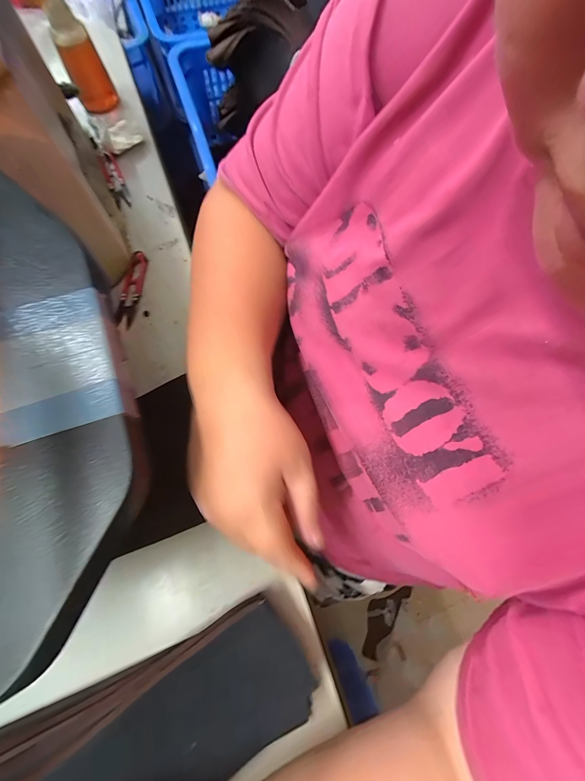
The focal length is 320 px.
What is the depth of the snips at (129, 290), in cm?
39.2
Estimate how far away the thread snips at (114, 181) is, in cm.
44.7
